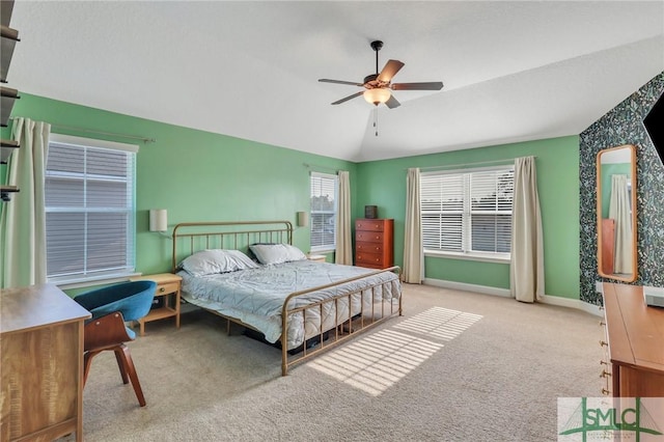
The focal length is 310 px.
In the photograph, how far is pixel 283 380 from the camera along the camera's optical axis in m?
2.68

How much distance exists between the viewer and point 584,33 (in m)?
3.00

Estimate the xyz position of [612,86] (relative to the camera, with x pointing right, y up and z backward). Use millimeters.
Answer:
(3448, 1651, -3781)

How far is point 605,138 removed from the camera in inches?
166

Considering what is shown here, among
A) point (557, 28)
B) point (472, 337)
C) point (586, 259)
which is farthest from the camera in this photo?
point (586, 259)

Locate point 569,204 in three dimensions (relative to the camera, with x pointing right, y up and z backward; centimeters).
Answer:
(368, 25, -477)

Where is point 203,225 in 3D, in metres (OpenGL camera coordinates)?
(-1.92, -0.07, -4.62)

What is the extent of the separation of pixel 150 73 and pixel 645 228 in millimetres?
6056

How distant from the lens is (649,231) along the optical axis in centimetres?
361

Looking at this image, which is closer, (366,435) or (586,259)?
(366,435)

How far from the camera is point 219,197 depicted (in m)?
4.81

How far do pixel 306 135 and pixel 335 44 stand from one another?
8.09 feet

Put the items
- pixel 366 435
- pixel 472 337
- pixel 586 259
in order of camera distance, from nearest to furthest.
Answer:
pixel 366 435
pixel 472 337
pixel 586 259

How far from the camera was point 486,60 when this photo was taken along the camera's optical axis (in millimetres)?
3547

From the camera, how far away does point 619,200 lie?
4008mm

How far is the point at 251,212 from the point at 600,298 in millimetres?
5429

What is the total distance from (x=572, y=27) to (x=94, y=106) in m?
5.10

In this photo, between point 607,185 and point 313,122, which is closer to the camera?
point 607,185

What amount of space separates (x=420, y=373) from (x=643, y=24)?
3829 millimetres

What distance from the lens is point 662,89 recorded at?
133 inches

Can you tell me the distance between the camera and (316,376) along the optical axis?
9.04 ft

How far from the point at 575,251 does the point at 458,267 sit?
6.01 ft
